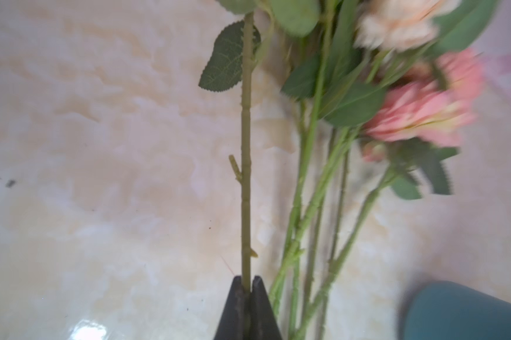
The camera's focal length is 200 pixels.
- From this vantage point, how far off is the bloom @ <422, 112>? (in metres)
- The depth is 0.142 m.
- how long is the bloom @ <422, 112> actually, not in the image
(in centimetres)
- 7.0 cm or so.
